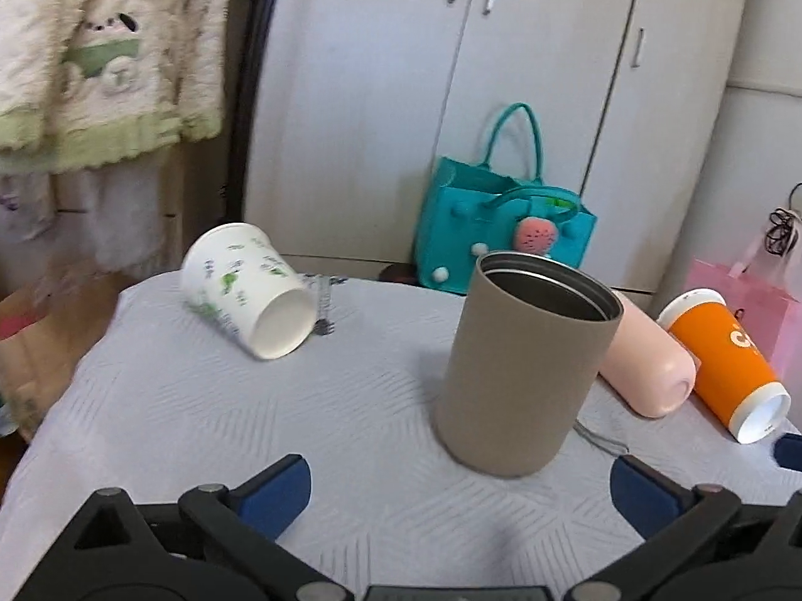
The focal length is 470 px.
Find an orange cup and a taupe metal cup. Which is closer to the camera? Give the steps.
Orange cup: pixel (726, 364), depth ≈ 34.5 cm
Taupe metal cup: pixel (522, 364), depth ≈ 20.7 cm
Comparison: 20.7 < 34.5
Closer to the camera: taupe metal cup
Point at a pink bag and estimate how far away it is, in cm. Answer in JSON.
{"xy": [745, 301], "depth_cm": 85.6}
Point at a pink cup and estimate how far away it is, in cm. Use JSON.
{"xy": [648, 364], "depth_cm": 31.4}
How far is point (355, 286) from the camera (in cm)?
39.5
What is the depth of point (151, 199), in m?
0.730
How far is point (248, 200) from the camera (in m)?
0.796
